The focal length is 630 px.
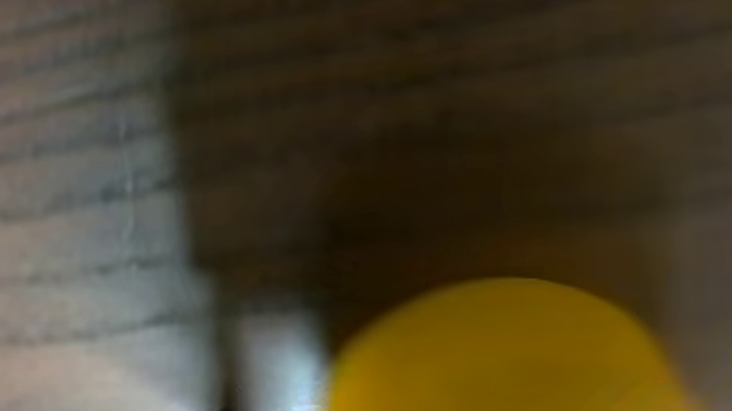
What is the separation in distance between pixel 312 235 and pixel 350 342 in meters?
0.018

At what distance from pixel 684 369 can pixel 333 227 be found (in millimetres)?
55

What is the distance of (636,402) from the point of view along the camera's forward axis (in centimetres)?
7.6

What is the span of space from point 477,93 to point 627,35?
1.7 cm

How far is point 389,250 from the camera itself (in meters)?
0.082

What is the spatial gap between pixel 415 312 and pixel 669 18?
46mm

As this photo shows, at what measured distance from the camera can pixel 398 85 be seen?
0.073m

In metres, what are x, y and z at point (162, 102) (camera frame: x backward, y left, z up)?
(-0.075, 0.024, 0.012)

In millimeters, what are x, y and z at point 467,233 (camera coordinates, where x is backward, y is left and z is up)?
(-81, -13, -4)

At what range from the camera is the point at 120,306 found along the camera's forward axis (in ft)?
0.284

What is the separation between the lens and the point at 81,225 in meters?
0.082

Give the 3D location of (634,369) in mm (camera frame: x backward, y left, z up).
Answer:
(-78, -34, -21)

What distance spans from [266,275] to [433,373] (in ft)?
0.084

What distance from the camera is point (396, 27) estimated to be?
0.071 m

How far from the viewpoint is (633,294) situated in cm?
8.4

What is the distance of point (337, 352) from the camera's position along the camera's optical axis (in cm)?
8.9

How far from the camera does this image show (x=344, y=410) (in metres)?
0.082
